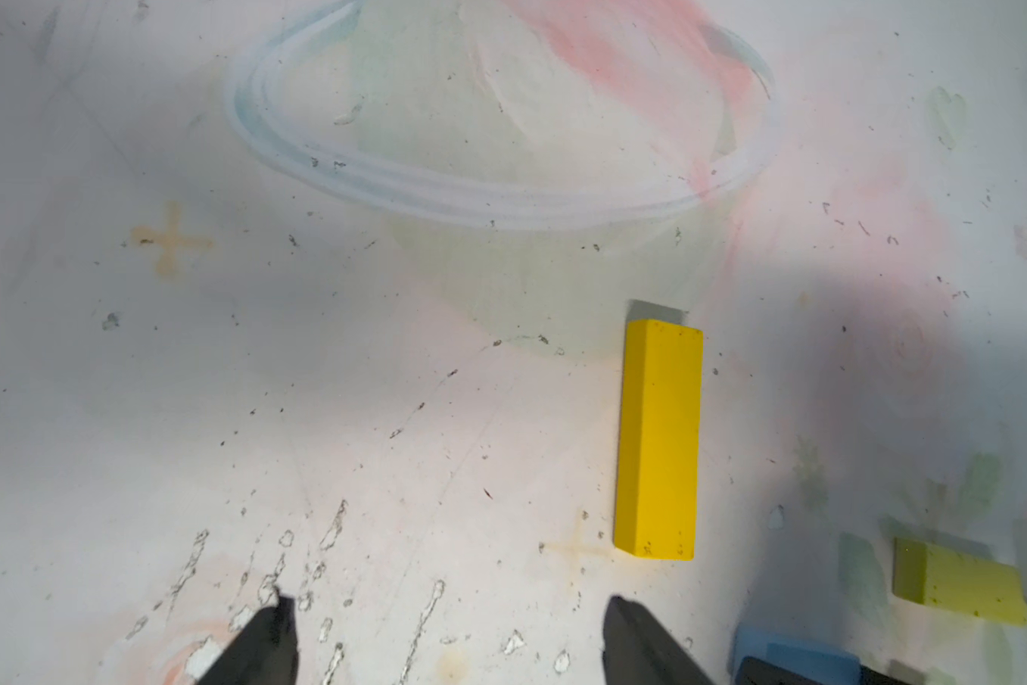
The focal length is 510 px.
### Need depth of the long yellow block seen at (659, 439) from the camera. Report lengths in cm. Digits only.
20.8

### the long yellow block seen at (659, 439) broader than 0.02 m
Yes

